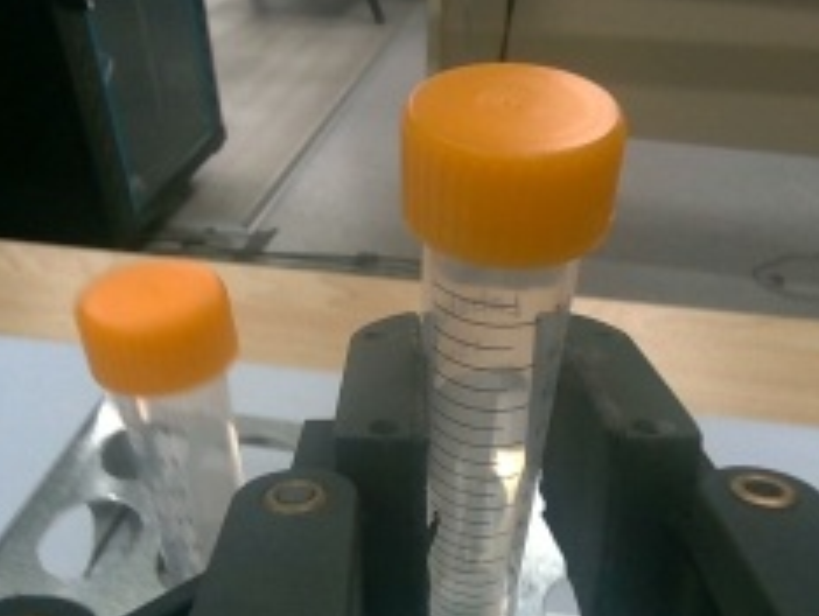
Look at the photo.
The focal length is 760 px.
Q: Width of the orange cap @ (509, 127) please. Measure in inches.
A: About 0.7 inches, judging by the image.
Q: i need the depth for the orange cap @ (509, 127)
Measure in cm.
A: 6.3 centimetres or so.
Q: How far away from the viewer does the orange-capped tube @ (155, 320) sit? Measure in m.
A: 0.103 metres.
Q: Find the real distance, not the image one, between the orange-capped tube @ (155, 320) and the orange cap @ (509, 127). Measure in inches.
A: My estimate is 2.4 inches.
